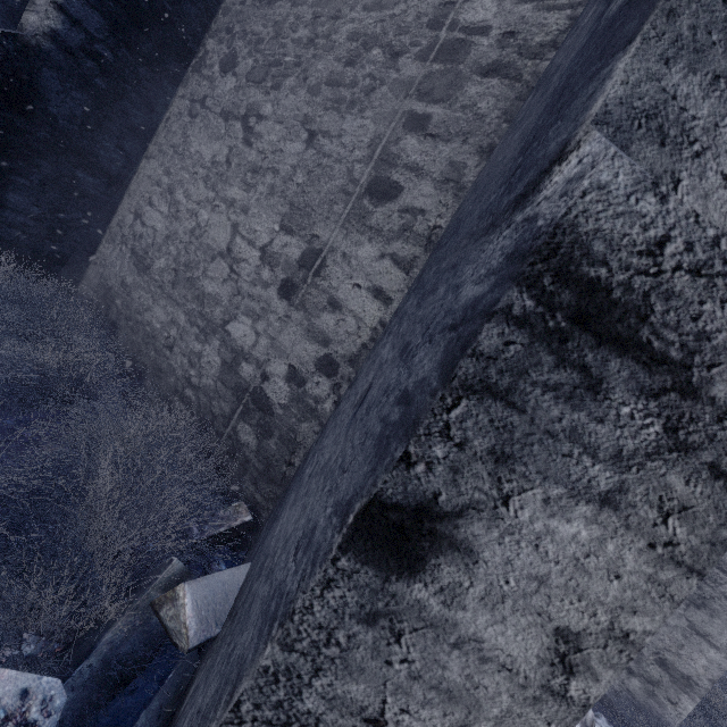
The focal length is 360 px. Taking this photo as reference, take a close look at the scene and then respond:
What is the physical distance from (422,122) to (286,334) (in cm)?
170

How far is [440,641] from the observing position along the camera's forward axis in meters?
0.69

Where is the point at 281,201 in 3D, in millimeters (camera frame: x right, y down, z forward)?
(-658, -1294, 2906)

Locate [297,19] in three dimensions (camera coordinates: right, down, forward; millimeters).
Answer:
(-586, -3028, 3203)

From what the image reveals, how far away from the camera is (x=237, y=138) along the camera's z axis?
331 cm

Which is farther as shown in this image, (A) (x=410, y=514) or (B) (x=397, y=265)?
(B) (x=397, y=265)

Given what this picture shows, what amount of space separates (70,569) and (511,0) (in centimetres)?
393

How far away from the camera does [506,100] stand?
216 cm

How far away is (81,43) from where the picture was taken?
3295 mm

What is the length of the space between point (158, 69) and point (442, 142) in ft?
11.2

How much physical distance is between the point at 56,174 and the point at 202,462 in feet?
11.2

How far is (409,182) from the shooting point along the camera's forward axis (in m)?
2.38

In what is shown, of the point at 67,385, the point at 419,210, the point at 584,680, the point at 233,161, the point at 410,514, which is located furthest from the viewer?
the point at 233,161

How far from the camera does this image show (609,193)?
1.79 ft

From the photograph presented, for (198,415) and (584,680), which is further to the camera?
(198,415)

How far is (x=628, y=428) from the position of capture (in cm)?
62

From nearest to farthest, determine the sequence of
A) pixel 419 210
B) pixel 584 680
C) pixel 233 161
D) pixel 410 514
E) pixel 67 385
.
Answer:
pixel 410 514 < pixel 584 680 < pixel 419 210 < pixel 67 385 < pixel 233 161

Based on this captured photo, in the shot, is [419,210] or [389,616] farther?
[419,210]

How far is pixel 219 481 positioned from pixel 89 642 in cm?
118

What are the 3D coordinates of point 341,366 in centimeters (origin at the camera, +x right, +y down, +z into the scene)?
(-14, 2, 238)

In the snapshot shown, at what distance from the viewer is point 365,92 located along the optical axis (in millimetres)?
2688

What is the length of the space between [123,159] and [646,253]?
4.99m

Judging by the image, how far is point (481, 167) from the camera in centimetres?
216
